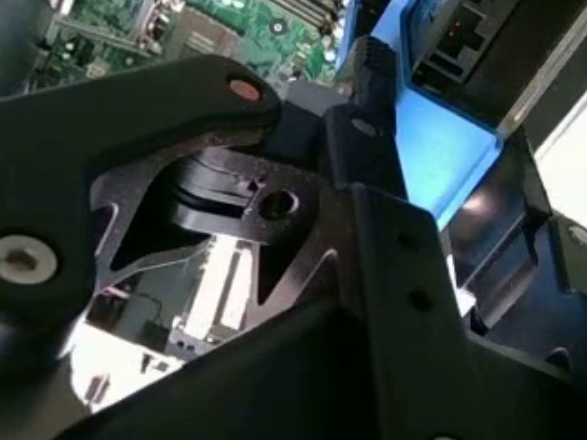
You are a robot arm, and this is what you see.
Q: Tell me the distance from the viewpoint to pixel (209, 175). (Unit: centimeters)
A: 10.7
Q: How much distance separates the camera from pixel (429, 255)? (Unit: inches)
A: 3.6
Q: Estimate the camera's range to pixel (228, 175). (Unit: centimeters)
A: 10.7
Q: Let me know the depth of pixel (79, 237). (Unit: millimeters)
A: 75
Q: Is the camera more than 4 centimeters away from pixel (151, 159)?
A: yes
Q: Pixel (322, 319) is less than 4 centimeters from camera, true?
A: no
